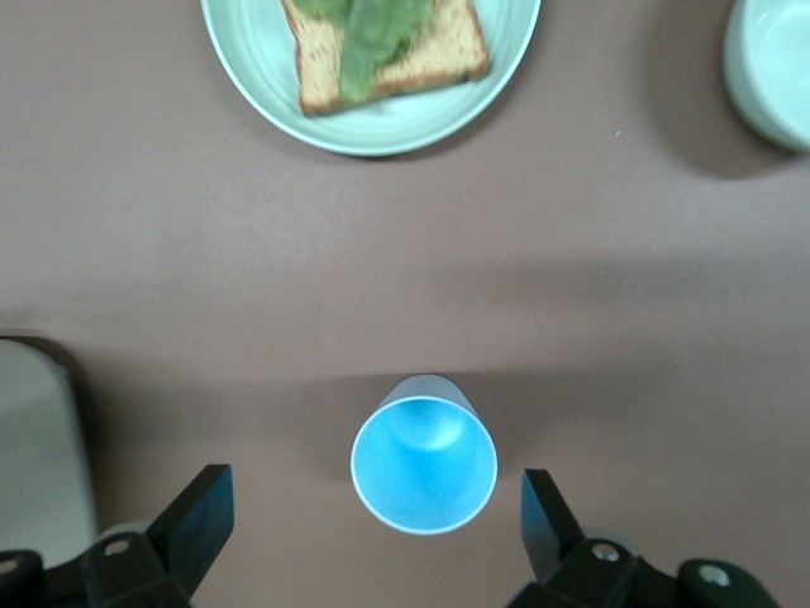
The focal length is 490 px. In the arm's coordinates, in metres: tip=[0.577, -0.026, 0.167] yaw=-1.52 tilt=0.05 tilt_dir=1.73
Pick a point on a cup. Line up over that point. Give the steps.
Cup: pixel (423, 452)
Going straight down, the gripper lands at: (402, 395)
Gap right in the picture ≈ 0.010 m
Gap up in the picture ≈ -0.054 m
Picture right, in the arm's axes = (cos(yaw), sin(yaw)) = (cos(-1.52), sin(-1.52)) = (0.051, -0.999)
Picture up, in the arm's axes = (-sin(yaw), cos(yaw)) = (0.999, 0.051)
Move = gap right × picture right + gap up × picture up = 0.010 × (0.051, -0.999) + (-0.054) × (0.999, 0.051) = (-0.053, -0.013) m
Target = tip + move = (0.577, -0.026) + (-0.053, -0.013) = (0.524, -0.039) m
Distance to move = √((-0.053)² + (-0.013)²) = 0.055 m
Already lined up (within 0.02 m)? 0.055 ≥ 0.02, so no
